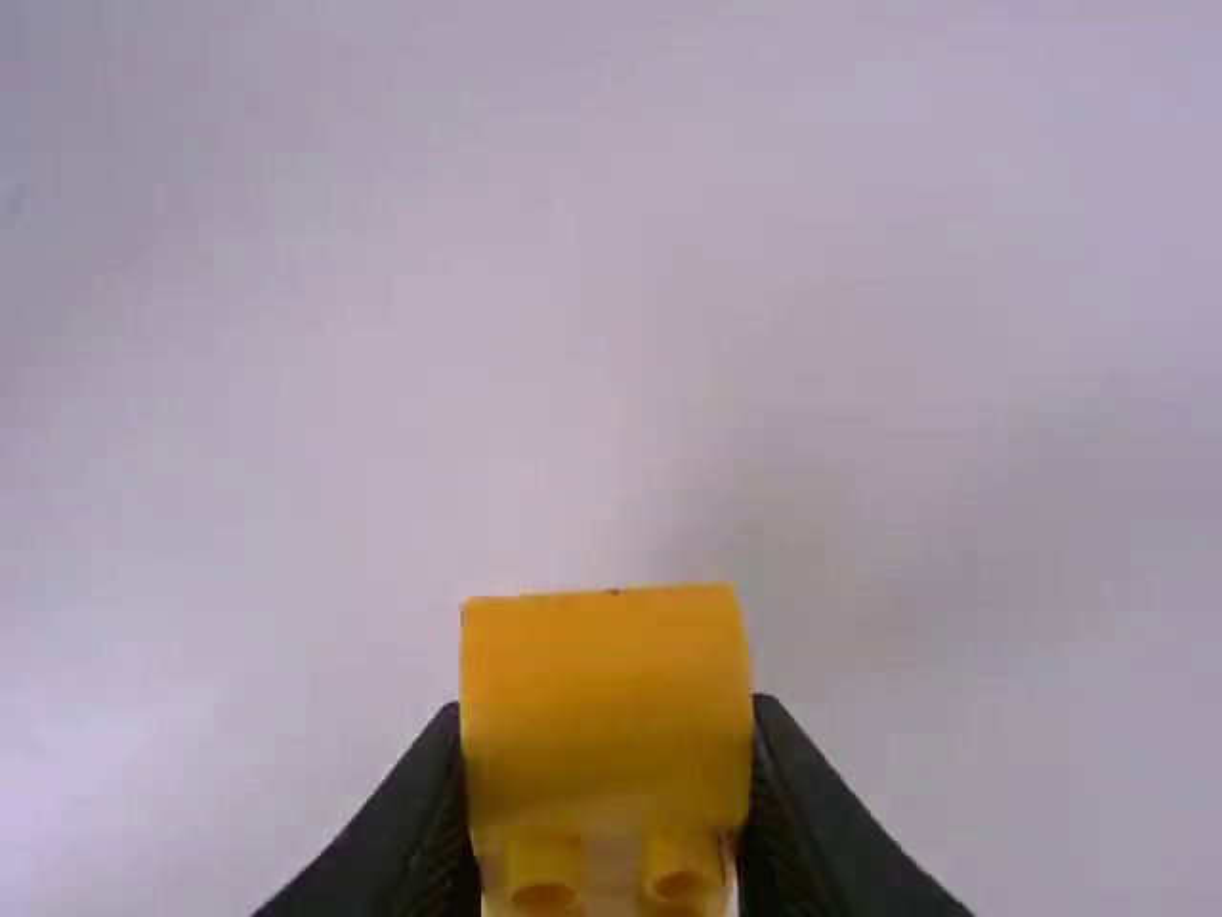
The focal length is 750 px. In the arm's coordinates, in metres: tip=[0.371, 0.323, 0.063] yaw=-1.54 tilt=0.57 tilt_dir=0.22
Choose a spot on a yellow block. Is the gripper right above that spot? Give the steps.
Yellow block: at (608, 707)
Where the gripper would land: (618, 741)
Gap right in the image: about 0.001 m
Gap up in the image: about 0.008 m
Image right, in the arm's axes = (cos(yaw), sin(yaw)) = (cos(-1.54), sin(-1.54)) = (0.031, -1.000)
Image up, in the arm's axes = (-sin(yaw), cos(yaw)) = (1.000, 0.031)
Move = gap right * image right + gap up * image up = 0.001 * (0.031, -1.000) + 0.008 * (1.000, 0.031) = (0.008, -0.001) m
Goal = tip + move = (0.371, 0.323) + (0.008, -0.001) = (0.379, 0.322) m
Length of the move = sqrt(0.008^2 + (-0.001)^2) = 0.008 m
Lined up (within 0.02 m)? 0.008 < 0.02, so yes
